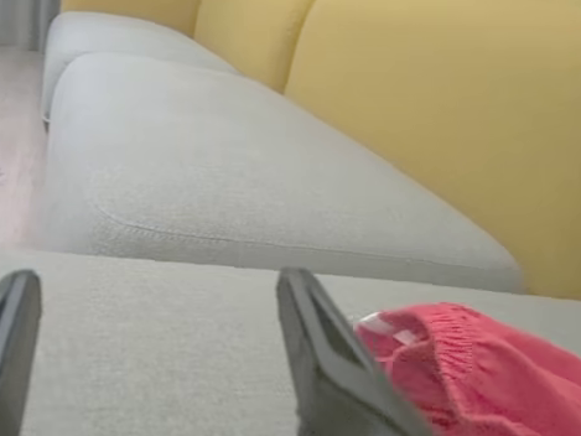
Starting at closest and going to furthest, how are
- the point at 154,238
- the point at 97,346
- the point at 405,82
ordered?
the point at 97,346 < the point at 154,238 < the point at 405,82

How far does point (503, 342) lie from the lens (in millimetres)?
297

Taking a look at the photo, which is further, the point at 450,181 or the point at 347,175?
the point at 450,181

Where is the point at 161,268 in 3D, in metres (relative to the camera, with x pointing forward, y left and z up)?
(0.439, 0.094, -0.037)

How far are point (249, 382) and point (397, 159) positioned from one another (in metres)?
0.898

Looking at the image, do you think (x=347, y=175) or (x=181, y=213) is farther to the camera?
(x=347, y=175)

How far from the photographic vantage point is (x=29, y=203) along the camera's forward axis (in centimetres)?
136.7

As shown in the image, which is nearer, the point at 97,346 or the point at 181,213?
the point at 97,346

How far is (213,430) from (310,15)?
4.962ft

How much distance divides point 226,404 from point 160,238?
0.332m

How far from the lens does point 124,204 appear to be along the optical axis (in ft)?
2.032

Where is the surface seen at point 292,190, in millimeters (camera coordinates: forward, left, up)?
(739, -1, 33)

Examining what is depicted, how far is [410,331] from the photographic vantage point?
0.993 ft

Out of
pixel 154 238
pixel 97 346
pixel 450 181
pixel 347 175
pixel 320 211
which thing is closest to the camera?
pixel 97 346

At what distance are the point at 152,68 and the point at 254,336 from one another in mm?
1065

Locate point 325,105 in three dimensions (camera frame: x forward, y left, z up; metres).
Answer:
(1.483, -0.075, 0.262)

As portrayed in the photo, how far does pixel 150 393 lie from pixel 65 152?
612 millimetres

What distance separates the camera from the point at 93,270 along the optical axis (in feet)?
1.316

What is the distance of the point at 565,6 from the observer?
3.020 ft

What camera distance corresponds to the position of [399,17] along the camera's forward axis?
1258 mm

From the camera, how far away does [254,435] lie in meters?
0.276

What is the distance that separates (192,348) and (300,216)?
38.1 centimetres

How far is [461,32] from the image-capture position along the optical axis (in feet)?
3.530
